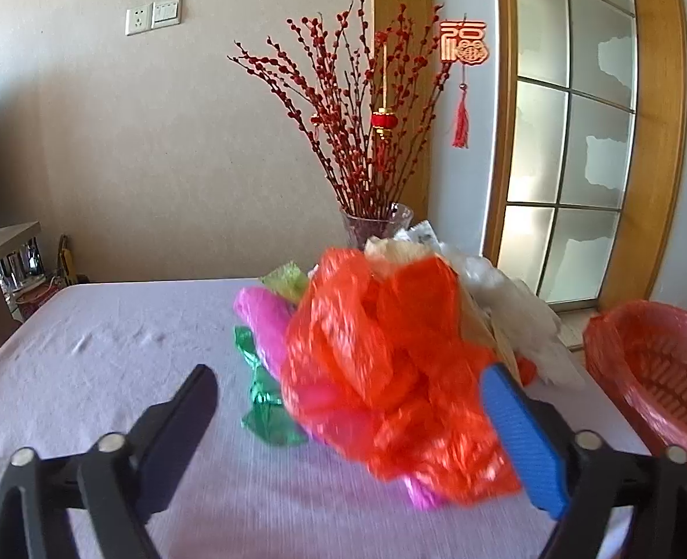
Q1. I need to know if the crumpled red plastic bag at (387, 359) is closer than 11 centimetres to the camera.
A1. No

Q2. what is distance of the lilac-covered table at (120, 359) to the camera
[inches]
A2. Approximately 12.3 inches

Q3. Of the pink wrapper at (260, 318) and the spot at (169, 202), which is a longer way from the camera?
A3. The spot at (169, 202)

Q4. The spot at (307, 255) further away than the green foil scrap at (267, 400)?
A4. Yes

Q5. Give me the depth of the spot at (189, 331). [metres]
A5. Approximately 0.364 metres

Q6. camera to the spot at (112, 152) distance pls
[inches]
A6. Approximately 32.6 inches

